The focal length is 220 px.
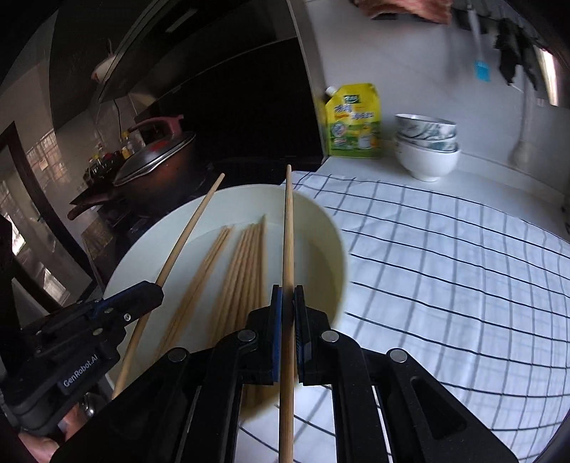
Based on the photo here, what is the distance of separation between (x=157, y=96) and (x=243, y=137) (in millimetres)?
470

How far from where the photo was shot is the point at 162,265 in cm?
30.7

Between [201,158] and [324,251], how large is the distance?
1.022 ft

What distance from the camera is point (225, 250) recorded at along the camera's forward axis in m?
0.297

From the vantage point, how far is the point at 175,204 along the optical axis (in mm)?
359

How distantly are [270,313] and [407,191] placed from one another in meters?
0.326

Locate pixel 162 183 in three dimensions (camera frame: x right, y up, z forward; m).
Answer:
(-0.213, 0.101, 0.325)

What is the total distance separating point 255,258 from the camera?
0.269 metres

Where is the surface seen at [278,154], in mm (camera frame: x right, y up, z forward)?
(-21, 231, 538)

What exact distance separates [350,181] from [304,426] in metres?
0.373

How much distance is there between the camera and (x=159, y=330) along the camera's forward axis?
223 millimetres

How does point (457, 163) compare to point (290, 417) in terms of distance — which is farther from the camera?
point (457, 163)

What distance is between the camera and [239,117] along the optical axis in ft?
1.660

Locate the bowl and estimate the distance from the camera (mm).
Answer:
(320, 228), 235 mm

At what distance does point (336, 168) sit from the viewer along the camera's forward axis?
17.84 inches

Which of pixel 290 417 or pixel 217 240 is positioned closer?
pixel 290 417

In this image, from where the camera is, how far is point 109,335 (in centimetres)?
8.6

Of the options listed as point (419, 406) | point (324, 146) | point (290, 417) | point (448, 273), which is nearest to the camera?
point (419, 406)
